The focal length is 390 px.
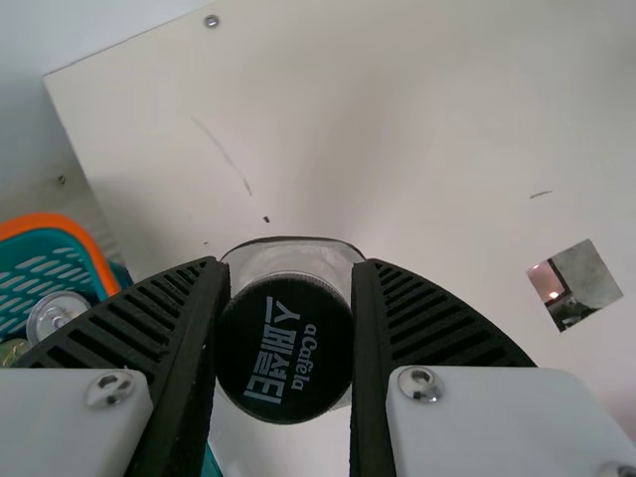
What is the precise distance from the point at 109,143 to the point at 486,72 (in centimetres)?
36.7

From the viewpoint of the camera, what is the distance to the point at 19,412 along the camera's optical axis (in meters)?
0.061

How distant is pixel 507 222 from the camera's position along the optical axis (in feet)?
1.165

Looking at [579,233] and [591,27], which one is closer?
[579,233]

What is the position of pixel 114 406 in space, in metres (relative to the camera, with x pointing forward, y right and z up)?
(0.062, -0.033, -0.028)

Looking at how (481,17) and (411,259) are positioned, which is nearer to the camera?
(411,259)

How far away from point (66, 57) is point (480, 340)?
426 mm

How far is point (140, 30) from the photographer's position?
37.0 centimetres

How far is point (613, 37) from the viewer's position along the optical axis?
1.270 feet

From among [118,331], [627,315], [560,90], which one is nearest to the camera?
[118,331]

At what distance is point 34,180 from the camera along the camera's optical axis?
482 millimetres

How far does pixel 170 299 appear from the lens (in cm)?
10.1

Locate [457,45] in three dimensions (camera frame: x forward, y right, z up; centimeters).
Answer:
(38.2, 13.9, 18.6)

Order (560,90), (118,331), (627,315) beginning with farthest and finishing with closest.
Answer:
(560,90) > (627,315) > (118,331)

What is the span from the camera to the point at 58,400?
2.48 inches

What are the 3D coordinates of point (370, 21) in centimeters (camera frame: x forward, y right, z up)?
(38.4, 5.2, 21.0)

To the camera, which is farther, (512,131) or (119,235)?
(512,131)

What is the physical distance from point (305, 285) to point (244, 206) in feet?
0.847

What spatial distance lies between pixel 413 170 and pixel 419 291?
275 mm

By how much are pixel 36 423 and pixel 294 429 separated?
30.0cm

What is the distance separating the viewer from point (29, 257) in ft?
1.093

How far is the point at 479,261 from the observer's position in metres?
0.349

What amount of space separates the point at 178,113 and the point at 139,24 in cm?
9.4
